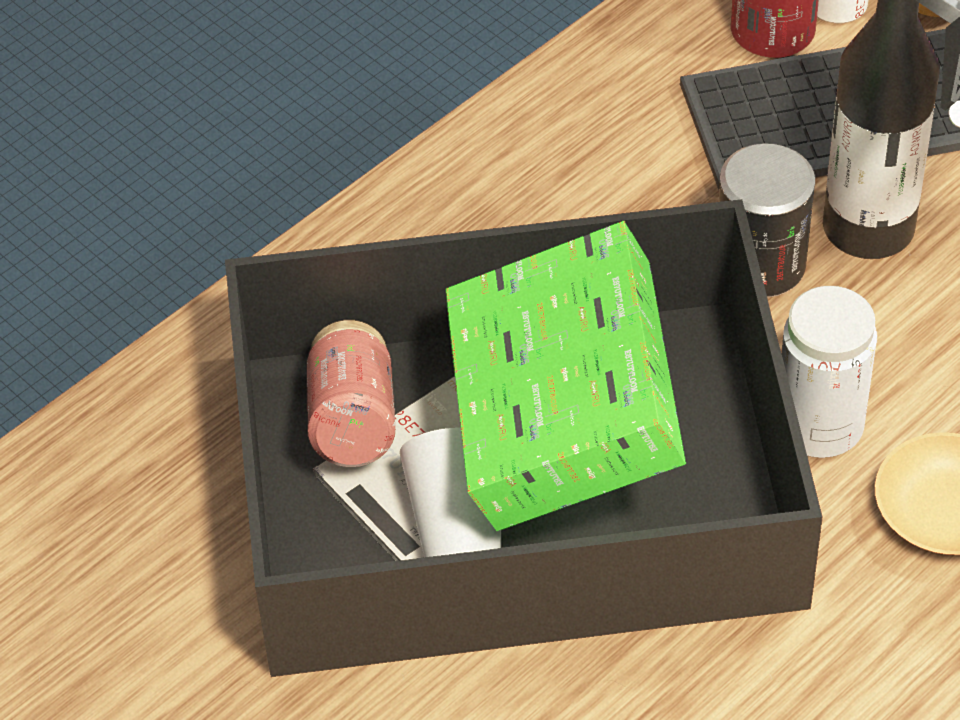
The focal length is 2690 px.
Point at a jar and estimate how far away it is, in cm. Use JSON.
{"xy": [830, 366], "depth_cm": 197.1}
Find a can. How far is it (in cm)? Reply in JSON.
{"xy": [773, 209], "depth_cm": 207.7}
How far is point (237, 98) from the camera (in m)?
3.463
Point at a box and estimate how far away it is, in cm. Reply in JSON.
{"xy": [562, 377], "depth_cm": 191.9}
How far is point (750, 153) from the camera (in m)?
2.111
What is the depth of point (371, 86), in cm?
346.9
